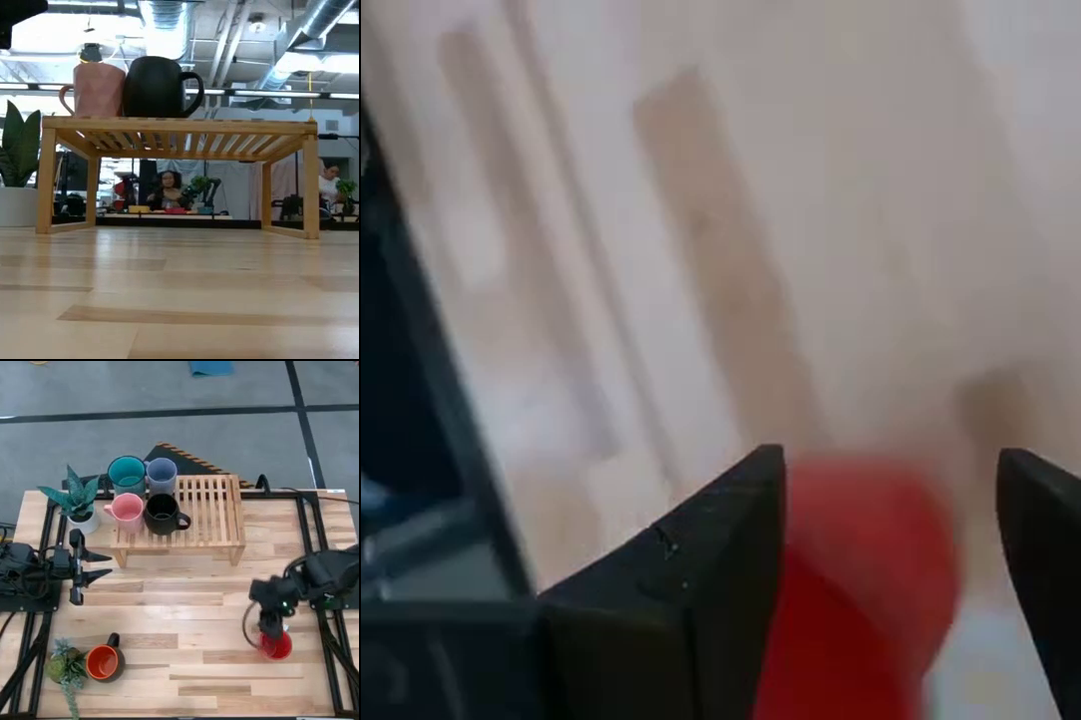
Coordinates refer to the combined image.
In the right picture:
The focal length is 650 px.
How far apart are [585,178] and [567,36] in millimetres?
62

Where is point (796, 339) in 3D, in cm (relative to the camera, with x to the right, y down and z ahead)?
(3.1, -0.8, 26.0)

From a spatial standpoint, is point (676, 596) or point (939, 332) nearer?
point (676, 596)

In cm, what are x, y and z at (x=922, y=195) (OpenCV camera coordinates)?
(7.3, -6.0, 22.8)

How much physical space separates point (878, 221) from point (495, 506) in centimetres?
24.6

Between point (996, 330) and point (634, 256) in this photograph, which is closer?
point (996, 330)

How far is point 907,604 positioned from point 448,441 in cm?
27.8

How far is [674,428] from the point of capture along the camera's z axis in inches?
11.65

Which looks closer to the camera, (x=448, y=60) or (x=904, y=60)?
(x=904, y=60)

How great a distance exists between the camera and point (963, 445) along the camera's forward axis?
9.00 inches

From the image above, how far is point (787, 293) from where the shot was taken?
0.260 meters

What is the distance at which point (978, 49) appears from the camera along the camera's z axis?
0.213 m

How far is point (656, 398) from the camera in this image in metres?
0.299

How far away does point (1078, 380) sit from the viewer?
0.206 meters

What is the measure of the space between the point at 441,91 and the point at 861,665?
329 millimetres

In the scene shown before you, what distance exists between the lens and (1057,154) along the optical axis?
0.665 ft

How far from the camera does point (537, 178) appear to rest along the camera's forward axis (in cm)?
32.1

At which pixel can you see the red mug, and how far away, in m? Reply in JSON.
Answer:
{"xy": [870, 554], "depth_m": 0.178}
